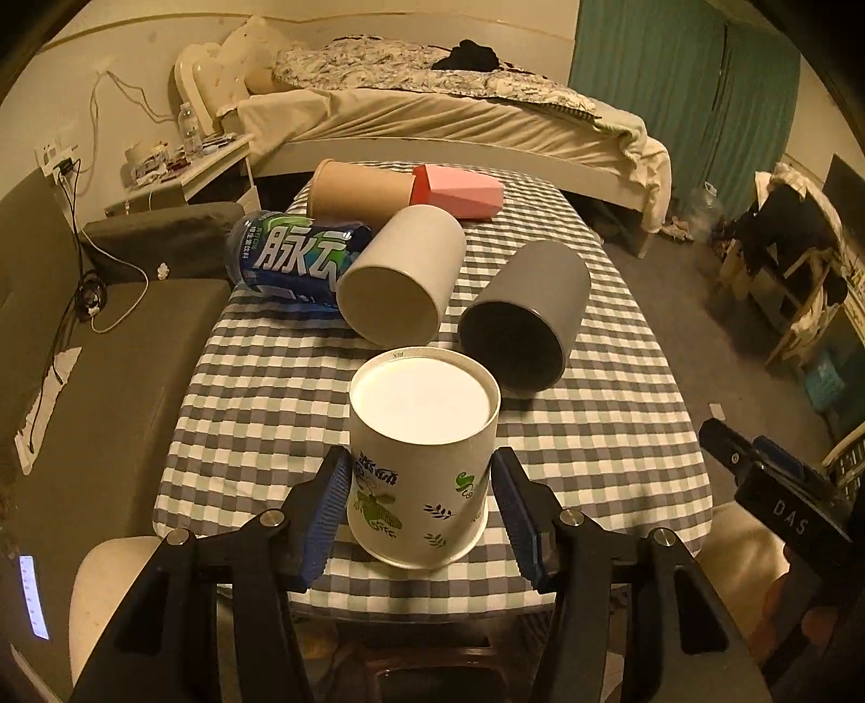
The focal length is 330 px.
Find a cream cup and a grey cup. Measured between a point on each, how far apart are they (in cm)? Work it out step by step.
Cream cup: at (403, 276), depth ~ 18.5 cm
Grey cup: at (527, 313), depth ~ 18.0 cm
Gap across the image ~ 7.4 cm
Depth gap = 18.5 - 18.0 = 0.5 cm
Total distance = sqrt(gap across the image**2 + depth gap**2) = sqrt(7.4**2 + 0.5**2) = 7.4 cm
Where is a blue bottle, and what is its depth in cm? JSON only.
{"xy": [288, 259], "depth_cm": 21.3}
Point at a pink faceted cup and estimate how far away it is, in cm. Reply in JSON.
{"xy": [460, 192], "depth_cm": 31.3}
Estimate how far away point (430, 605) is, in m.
0.137
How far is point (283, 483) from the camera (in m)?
0.171
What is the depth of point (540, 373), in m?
0.197
